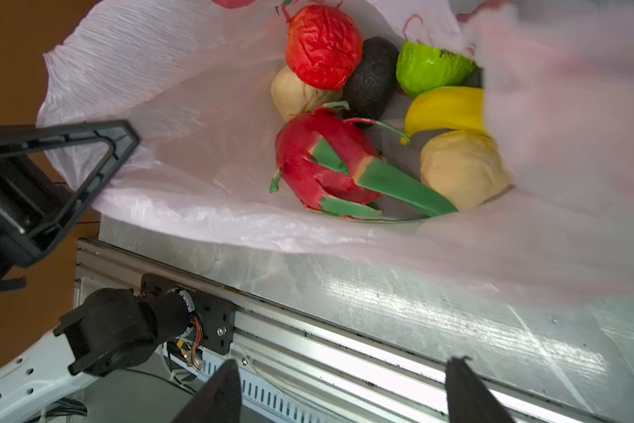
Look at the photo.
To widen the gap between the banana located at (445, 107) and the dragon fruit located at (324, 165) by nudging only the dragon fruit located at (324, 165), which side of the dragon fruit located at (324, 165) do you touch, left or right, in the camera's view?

Right.

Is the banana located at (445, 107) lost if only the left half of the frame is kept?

Yes.

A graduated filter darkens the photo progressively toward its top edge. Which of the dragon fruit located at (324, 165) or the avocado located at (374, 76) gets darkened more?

The avocado.

